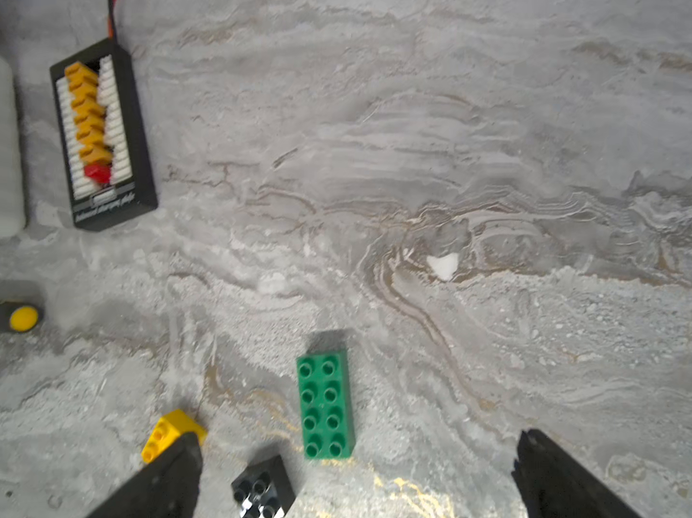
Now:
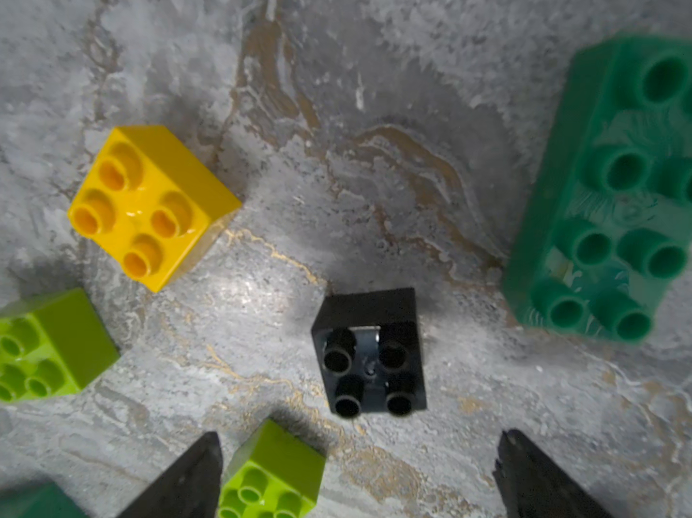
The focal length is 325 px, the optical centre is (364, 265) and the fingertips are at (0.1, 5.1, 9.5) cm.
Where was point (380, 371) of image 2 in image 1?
[260, 498]
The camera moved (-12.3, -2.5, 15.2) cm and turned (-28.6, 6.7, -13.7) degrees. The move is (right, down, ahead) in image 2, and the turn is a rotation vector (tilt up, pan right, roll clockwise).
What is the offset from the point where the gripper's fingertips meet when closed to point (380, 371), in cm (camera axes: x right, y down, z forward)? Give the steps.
Match in image 1: (260, 498)
Lens distortion: small
With the camera's turn undone = (260, 498) rotated by (28.6, -6.7, 13.7) degrees = (210, 282)
Parallax in x = 210 - 380 = -170 px
Pixels from centre = 210 - 364 = -154 px
Depth = (focal length * move right - pixels from centre * move ahead) / parallax = (325 * (-12.3) - (-154) * 15.2) / (-170) = (-3997.5 - (-2340.8)) / (-170) = -1656.7 / (-170) = 9.7 cm
Right of the camera ≈ 0.5 cm
Down from the camera ≈ 3.0 cm
From the fingertips = (right, down, depth) - fingertips = (0.5, 3.0, 9.7) - (0.1, 5.1, 9.5) = (0.4, -2.1, 0.2) cm
Would closing now pinch that exact spot? maybe
